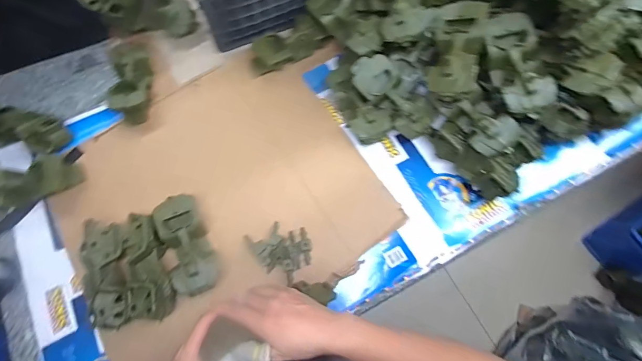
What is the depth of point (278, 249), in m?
0.626
